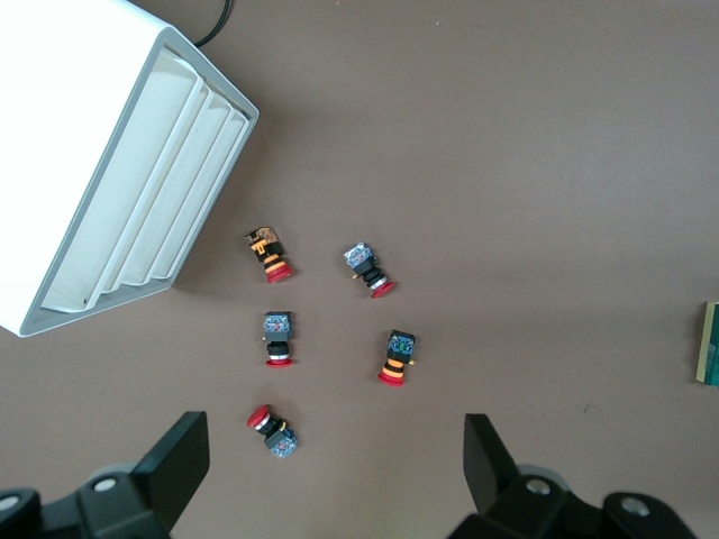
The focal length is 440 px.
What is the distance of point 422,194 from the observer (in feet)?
2.04

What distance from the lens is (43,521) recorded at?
99 millimetres

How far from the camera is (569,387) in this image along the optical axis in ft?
2.15

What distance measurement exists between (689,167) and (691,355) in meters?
0.28

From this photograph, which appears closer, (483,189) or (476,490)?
(476,490)

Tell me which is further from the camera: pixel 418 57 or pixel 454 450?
pixel 454 450

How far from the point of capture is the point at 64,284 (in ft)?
1.27

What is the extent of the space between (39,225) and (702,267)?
0.81m

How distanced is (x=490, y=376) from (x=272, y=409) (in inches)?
13.17

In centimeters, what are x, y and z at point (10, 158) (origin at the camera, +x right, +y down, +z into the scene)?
(-27.6, -9.1, 33.9)

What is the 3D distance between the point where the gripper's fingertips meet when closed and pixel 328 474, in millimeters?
572

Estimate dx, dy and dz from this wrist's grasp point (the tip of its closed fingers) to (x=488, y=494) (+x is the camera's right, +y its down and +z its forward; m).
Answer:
(0.045, -0.001, -0.043)

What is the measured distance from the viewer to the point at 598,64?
59.7 cm

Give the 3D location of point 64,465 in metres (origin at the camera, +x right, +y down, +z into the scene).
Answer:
(-0.470, 0.301, 0.680)

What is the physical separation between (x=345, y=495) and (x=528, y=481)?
25.53 inches

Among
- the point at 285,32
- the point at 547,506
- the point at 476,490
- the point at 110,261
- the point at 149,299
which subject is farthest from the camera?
the point at 149,299

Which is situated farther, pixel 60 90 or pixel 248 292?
pixel 248 292

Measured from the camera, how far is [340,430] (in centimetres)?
66.8

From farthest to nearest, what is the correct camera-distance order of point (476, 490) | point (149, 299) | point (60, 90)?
1. point (149, 299)
2. point (60, 90)
3. point (476, 490)

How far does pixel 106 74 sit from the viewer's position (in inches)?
12.93

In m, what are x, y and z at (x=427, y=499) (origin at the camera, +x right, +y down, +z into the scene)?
(0.101, 0.354, 0.681)

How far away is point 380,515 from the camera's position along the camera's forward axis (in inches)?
26.97

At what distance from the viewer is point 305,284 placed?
640mm

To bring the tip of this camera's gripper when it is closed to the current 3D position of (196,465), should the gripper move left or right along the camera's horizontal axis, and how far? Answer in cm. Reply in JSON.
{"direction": "left", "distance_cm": 4.4}

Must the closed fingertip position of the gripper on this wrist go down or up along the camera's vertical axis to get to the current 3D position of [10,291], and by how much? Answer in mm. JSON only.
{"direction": "up", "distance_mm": 48}

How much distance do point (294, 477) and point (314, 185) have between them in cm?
45.0

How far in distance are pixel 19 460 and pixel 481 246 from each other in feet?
2.58
